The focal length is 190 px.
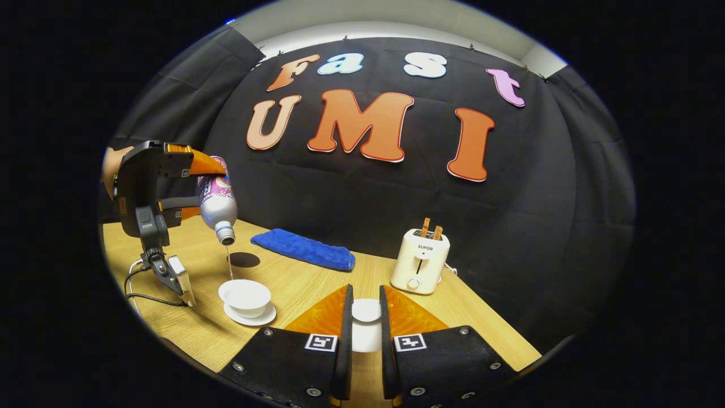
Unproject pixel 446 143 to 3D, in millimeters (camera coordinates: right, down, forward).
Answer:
(263, -234, 503)

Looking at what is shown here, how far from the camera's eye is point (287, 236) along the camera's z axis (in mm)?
636

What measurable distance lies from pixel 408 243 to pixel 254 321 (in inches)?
14.16

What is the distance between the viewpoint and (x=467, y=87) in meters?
0.449

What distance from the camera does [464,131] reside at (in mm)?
474

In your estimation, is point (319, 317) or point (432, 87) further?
point (432, 87)

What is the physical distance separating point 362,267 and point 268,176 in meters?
0.557

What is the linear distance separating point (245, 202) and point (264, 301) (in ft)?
2.252

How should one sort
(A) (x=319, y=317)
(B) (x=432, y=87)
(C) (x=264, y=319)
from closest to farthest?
1. (A) (x=319, y=317)
2. (C) (x=264, y=319)
3. (B) (x=432, y=87)

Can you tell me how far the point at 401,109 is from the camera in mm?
526

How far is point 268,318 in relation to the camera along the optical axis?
196 mm

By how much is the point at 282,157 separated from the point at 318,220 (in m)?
0.330

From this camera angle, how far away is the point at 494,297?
49.1 centimetres

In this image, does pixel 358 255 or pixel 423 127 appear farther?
pixel 358 255

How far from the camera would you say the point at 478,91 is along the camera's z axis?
436mm

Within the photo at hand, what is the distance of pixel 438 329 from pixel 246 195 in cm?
88.1

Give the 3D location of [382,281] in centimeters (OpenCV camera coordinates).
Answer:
(5.1, 22.8, 46.1)

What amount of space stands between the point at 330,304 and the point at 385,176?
1.690 feet

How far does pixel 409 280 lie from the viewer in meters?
0.393

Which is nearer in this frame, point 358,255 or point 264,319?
point 264,319

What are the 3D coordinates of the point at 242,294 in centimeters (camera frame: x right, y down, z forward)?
(-17.8, 14.4, 19.3)

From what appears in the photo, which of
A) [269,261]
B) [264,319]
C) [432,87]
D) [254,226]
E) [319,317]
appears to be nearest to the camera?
[319,317]

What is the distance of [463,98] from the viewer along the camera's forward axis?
18.09 inches
